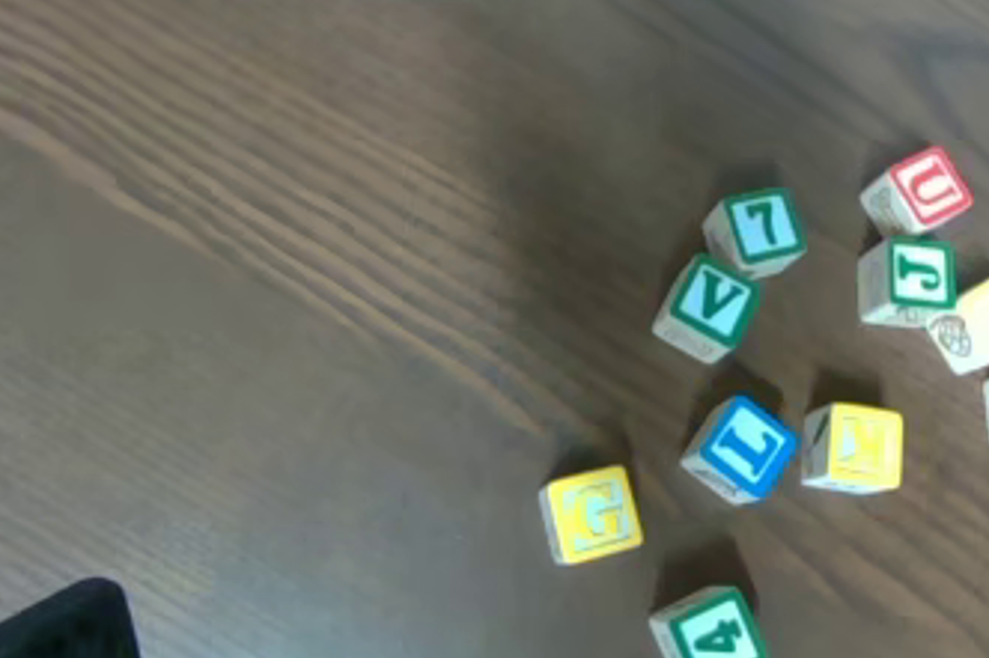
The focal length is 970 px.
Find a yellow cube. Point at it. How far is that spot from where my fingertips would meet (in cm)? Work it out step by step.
Where the fingertips would meet: pixel (590, 638), depth ≈ 9.5 cm
Yellow cube: pixel (853, 460), depth ≈ 37.7 cm
Forward = object depth − fingertip depth = 37.7 − 9.5 = 28.2 cm
Right of the fingertips ≈ 10.0 cm
Down from the fingertips ≈ 3.0 cm
Straight-line distance = √(forward² + right² + down²) = √(28.2² + 10.0² + 3.0²) = 30.1 cm
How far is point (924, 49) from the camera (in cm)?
47.2
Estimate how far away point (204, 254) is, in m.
0.38
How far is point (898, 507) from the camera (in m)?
0.41
